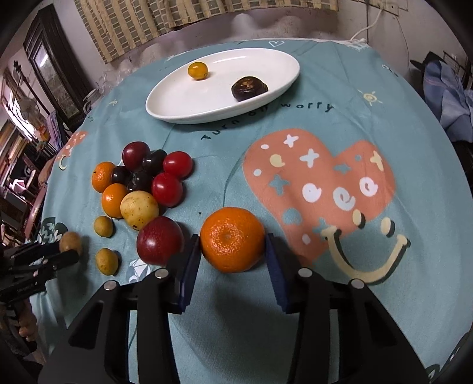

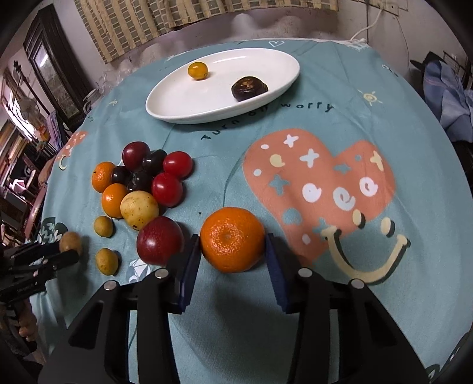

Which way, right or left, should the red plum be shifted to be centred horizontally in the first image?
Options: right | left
right

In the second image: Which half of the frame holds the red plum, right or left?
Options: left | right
left

